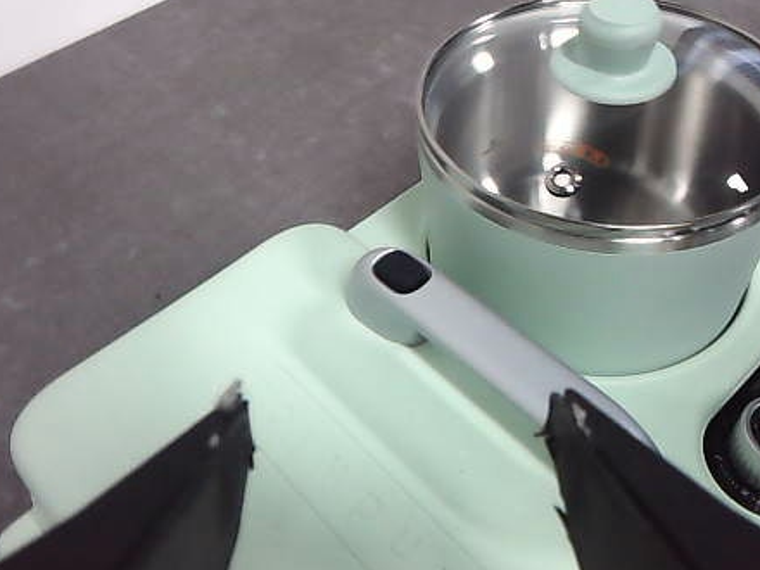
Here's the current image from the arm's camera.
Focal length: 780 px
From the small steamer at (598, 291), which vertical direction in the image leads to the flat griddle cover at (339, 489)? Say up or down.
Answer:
Down.
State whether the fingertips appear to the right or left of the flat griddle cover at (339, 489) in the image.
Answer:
Right.
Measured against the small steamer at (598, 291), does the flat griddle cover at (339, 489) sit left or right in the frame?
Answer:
Left.
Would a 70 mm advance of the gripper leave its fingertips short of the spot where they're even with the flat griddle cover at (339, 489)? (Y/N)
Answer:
Y.
